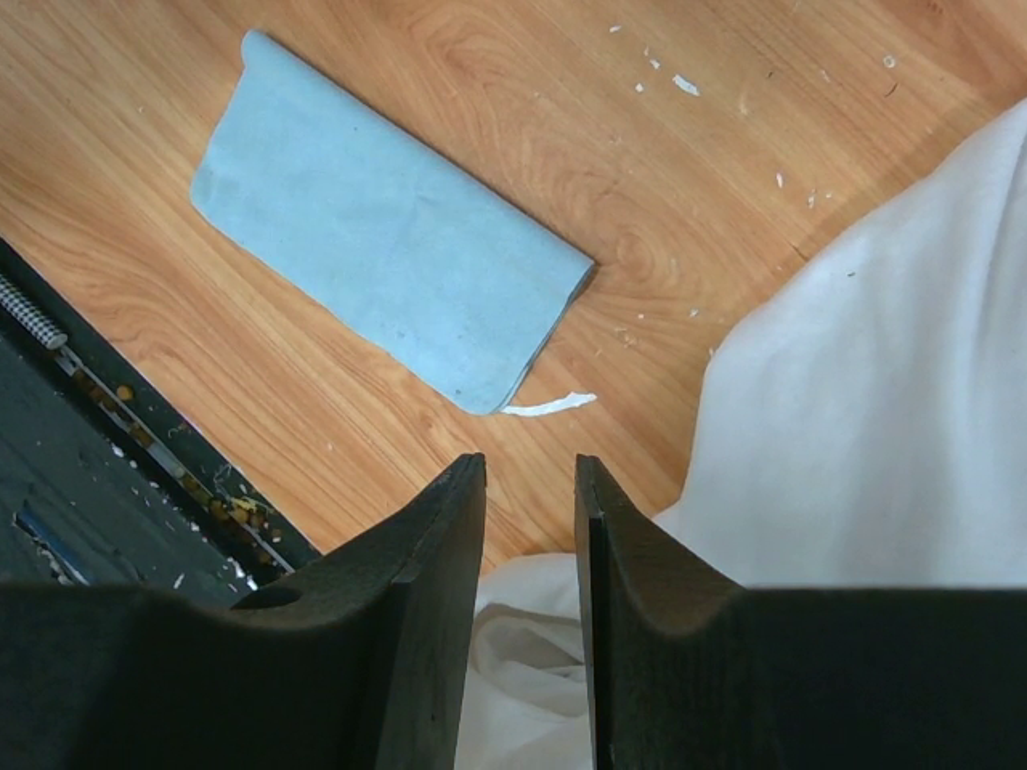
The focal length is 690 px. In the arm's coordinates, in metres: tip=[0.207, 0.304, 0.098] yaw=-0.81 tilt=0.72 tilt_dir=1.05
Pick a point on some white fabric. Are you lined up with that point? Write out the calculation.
White fabric: at (970, 409)
Going straight down, the gripper lands at: (597, 396)
Offset right in the picture ≈ 0.087 m
Offset up in the picture ≈ 0.016 m
Picture right, in the arm's axes = (cos(yaw), sin(yaw)) = (cos(-0.81), sin(-0.81)) = (0.689, -0.724)
Picture up, in the arm's axes = (-sin(yaw), cos(yaw)) = (0.724, 0.689)
Move = offset right * picture right + offset up * picture up = 0.087 * (0.689, -0.724) + 0.016 * (0.724, 0.689) = (0.072, -0.052) m
New position = tip + move = (0.207, 0.304) + (0.072, -0.052) = (0.279, 0.252) m
Distance to move = sqrt(0.072^2 + (-0.052)^2) = 0.089 m
Lined up (within 0.02 m)? 0.089 >= 0.02, so no
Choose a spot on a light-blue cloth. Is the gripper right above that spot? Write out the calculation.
Light-blue cloth: at (432, 265)
Going straight down, the gripper lands at: (597, 396)
Offset right in the picture ≈ -0.055 m
Offset up in the picture ≈ 0.043 m
Picture right, in the arm's axes = (cos(yaw), sin(yaw)) = (cos(-0.81), sin(-0.81)) = (0.689, -0.724)
Picture up, in the arm's axes = (-sin(yaw), cos(yaw)) = (0.724, 0.689)
Move = offset right * picture right + offset up * picture up = -0.055 * (0.689, -0.724) + 0.043 * (0.724, 0.689) = (-0.007, 0.069) m
New position = tip + move = (0.207, 0.304) + (-0.007, 0.069) = (0.200, 0.373) m
Distance to move = sqrt((-0.007)^2 + 0.069^2) = 0.069 m
Lined up (within 0.02 m)? 0.069 >= 0.02, so no
